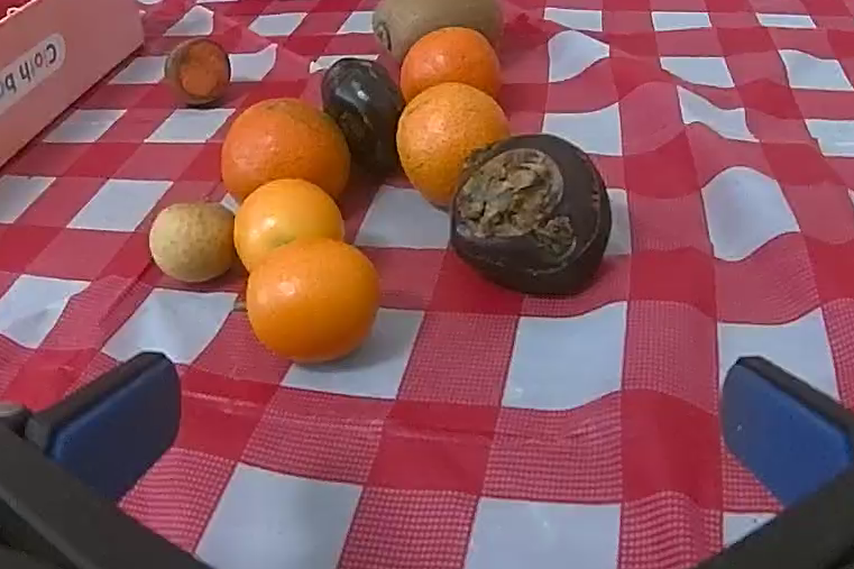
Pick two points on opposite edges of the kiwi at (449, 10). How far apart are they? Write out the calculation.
Real span ≈ 5.6 cm
Edges: (373, 26), (498, 0)
Span in the image = √((498 - 373)² + (26 - 0)²) = 128 px
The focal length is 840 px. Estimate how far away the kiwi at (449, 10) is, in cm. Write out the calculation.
Depth = focal length · real span / span in the image = 840 · 5.6 / 128 = 36.8 cm
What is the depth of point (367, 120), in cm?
27.4
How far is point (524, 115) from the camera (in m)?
0.33
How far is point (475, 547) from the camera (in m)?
0.16
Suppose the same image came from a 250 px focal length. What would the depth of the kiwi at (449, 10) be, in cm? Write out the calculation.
Depth = focal length · real span / span in the image = 250 · 5.6 / 128 = 10.9 cm
